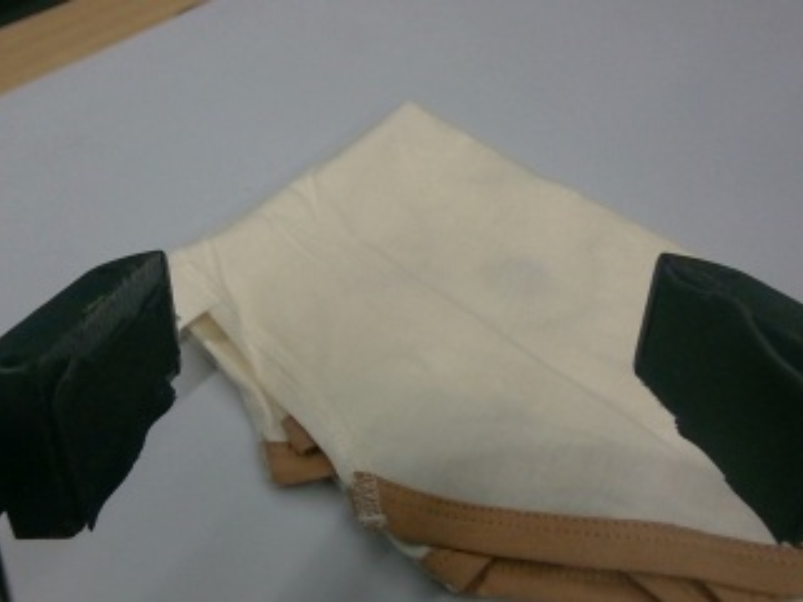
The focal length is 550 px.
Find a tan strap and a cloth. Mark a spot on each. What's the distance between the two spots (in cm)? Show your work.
Tan strap: at (600, 545), depth ≈ 13.6 cm
Cloth: at (410, 307), depth ≈ 18.1 cm
Difference across the image ≈ 7.4 cm
Depth difference = 18.1 − 13.6 = 4.5 cm
Straight-line distance = √(difference across the image² + depth difference²) = √(7.4² + 4.5²) = 8.7 cm
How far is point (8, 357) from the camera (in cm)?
6.2
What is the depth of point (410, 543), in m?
0.14
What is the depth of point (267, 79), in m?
0.27
